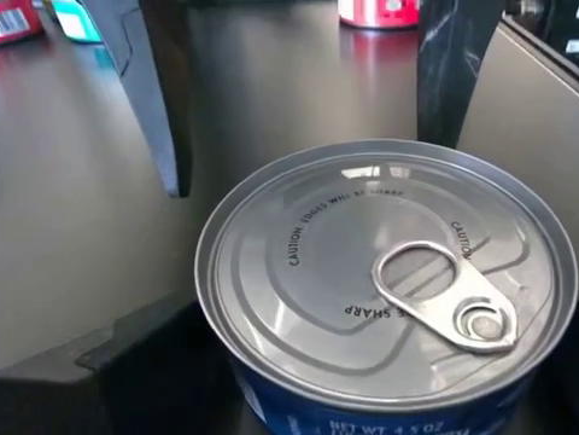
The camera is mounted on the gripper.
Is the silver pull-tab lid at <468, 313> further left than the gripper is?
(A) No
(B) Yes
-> A
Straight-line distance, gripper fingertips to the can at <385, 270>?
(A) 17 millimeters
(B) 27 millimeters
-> B
